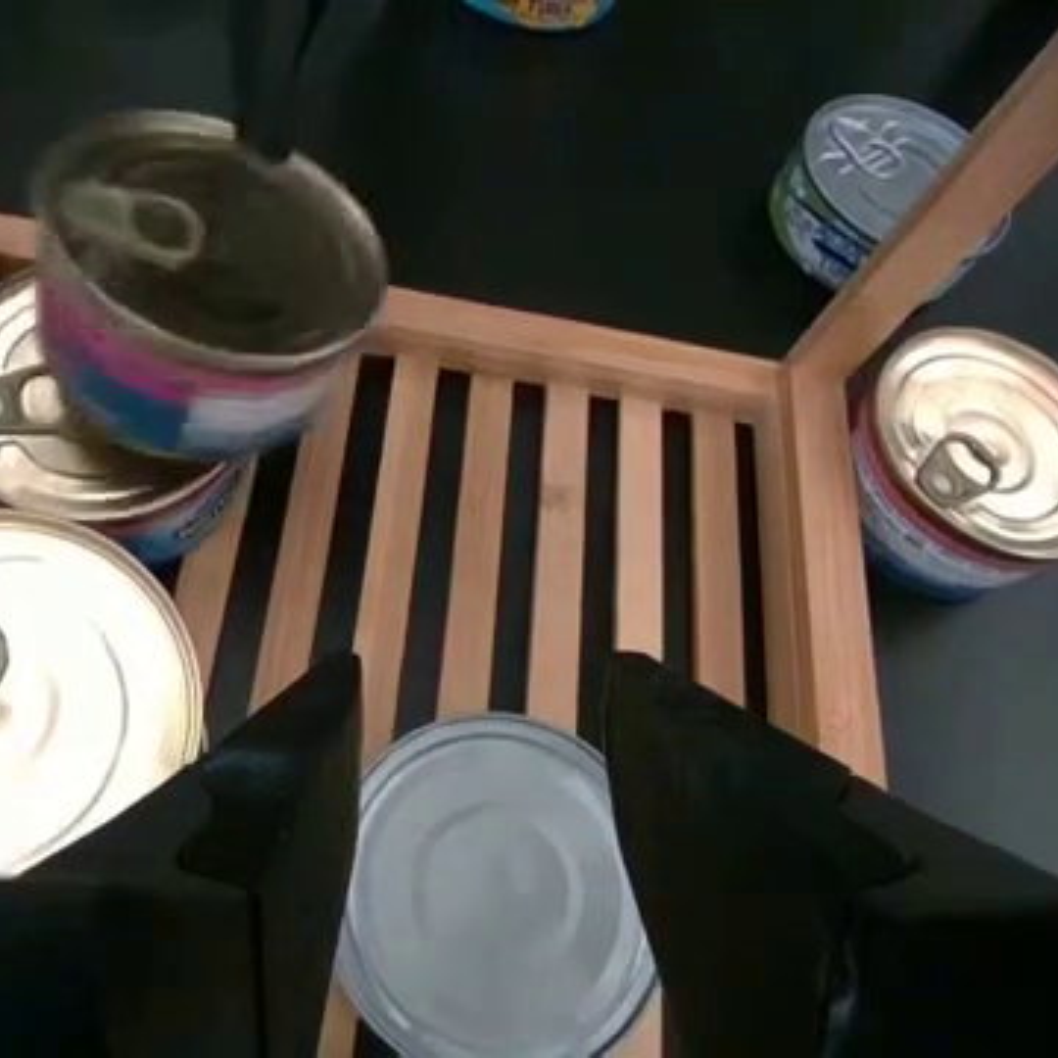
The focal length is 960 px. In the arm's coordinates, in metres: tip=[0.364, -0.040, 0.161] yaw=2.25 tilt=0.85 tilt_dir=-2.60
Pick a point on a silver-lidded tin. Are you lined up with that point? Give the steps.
Silver-lidded tin: pixel (498, 886)
Spot straight below the gripper: (347, 895)
Offset right in the image ≈ 0.032 m
Offset up in the image ≈ -0.002 m
Image right, in the arm's axes = (cos(yaw), sin(yaw)) = (cos(2.25), sin(2.25)) = (-0.628, 0.778)
Image up, in the arm's axes = (-sin(yaw), cos(yaw)) = (-0.778, -0.628)
Move = offset right × image right + offset up × image up = 0.032 × (-0.628, 0.778) + (-0.002) × (-0.778, -0.628) = (-0.019, 0.026) m
Target = tip + move = (0.364, -0.040) + (-0.019, 0.026) = (0.345, -0.014) m
Length of the move = √((-0.019)² + 0.026²) = 0.032 m
Lined up (within 0.02 m)? 0.032 ≥ 0.02, so no
